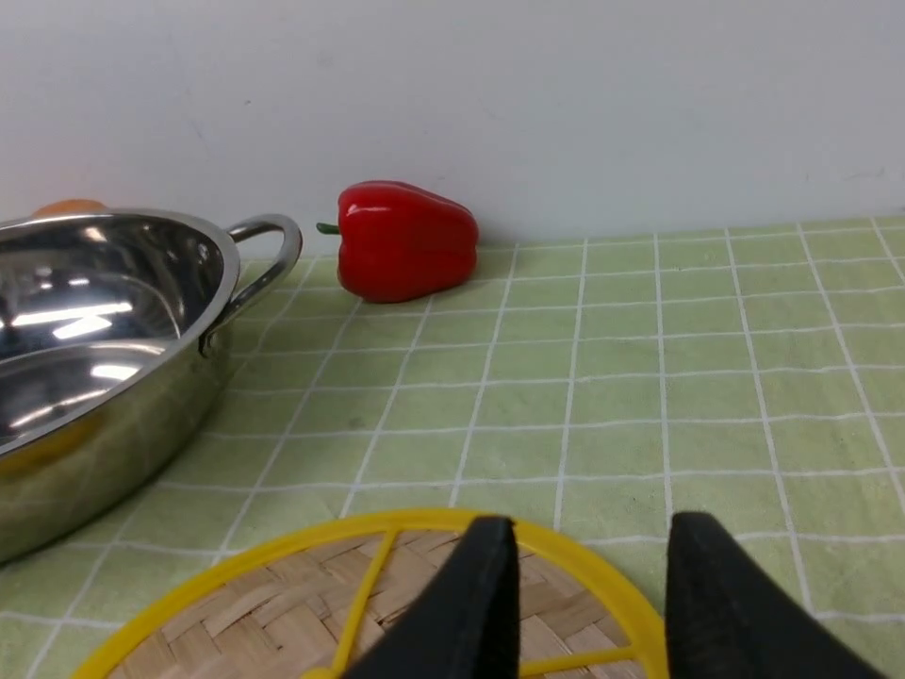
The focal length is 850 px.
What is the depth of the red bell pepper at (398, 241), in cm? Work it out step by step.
Physical span ≈ 8.3 cm
Edges: (341, 241), (476, 241)
Apparent span = 476 - 341 = 135 px
Depth = focal length × physical span / apparent span = 850 × 8.3 / 135 = 52.3 cm
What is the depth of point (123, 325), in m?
0.480
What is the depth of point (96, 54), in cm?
52.5
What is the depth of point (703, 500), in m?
0.326
